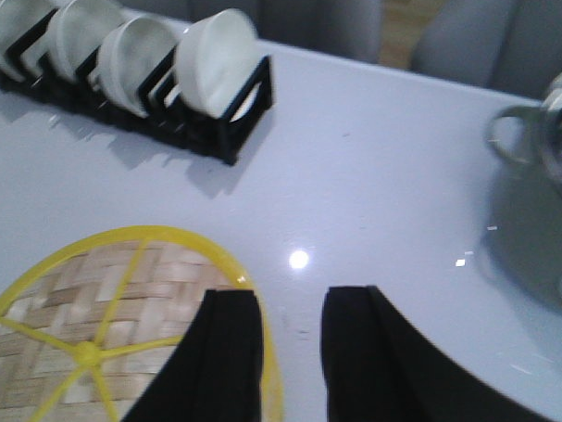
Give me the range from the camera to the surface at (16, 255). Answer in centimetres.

Depth: 52.6 centimetres.

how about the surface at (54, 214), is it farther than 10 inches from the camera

Yes

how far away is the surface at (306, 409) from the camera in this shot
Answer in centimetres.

Somewhere near 41.7 centimetres.

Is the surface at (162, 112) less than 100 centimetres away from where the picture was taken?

Yes

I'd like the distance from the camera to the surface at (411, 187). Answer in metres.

Depth: 0.542 metres.

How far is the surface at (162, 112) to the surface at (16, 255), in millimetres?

That's roughly 236 millimetres.

